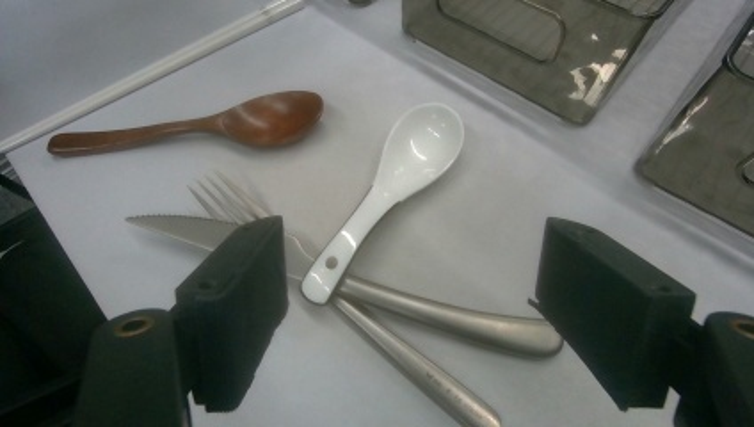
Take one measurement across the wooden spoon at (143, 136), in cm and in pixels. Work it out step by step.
True size ≈ 18.1 cm
Opposite edges: (48, 148), (320, 114)
Apparent size = √((320 - 48)² + (148 - 114)²) = 274 px
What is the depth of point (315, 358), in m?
0.186
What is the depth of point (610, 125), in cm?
24.1
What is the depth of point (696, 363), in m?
0.062
